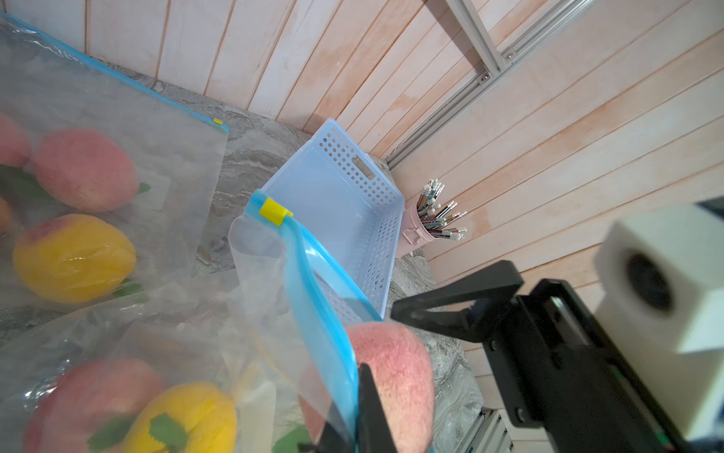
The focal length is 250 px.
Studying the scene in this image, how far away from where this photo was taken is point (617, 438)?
10.2 centimetres

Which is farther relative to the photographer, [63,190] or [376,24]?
[376,24]

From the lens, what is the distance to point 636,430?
0.328 ft

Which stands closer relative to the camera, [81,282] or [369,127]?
[81,282]

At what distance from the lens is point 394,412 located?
9.7cm

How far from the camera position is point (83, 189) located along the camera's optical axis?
0.24m

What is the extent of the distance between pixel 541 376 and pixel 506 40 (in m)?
0.69

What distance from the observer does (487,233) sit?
0.65 meters

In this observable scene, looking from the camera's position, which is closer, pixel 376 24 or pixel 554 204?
pixel 376 24

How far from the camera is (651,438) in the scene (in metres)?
0.10

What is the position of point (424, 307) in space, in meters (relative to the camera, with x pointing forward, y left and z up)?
(0.159, -0.043, -0.045)

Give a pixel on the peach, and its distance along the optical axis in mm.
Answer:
(392, 376), 106 mm

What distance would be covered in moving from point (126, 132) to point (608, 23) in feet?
2.85

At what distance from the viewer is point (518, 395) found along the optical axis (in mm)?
151

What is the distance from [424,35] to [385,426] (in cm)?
60.6

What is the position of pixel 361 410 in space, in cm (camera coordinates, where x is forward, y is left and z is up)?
(7.1, -0.2, -4.7)

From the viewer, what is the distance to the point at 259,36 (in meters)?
0.40

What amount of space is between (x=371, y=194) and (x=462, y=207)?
0.27 meters
